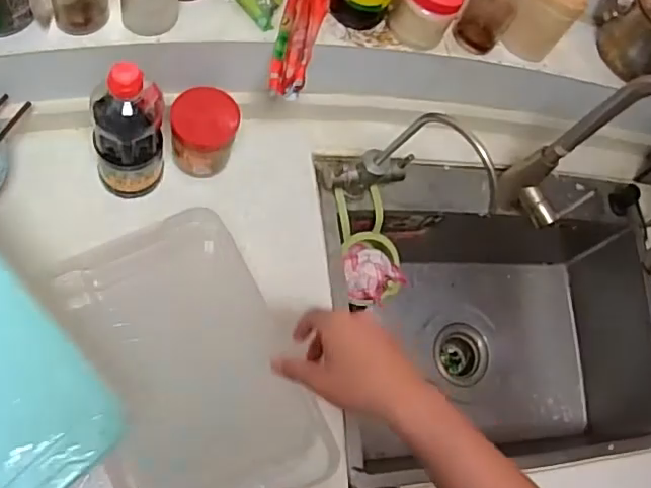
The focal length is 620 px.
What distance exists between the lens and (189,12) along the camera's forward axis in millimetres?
705

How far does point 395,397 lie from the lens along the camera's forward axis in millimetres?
485

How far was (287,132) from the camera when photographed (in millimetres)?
836

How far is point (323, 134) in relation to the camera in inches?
33.53

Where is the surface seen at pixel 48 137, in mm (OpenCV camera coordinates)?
(-360, -155, 769)

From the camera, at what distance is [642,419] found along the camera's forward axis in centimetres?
107.2

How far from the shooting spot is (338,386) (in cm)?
51.1

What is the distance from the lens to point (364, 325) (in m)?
0.525

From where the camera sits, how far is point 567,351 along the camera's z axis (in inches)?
43.55

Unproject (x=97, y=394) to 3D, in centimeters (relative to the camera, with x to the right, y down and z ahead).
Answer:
(-17.1, 11.2, 43.6)

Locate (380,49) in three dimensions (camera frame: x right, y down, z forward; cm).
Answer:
(7.6, -24.3, 75.1)

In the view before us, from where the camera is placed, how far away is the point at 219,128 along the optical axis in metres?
0.713
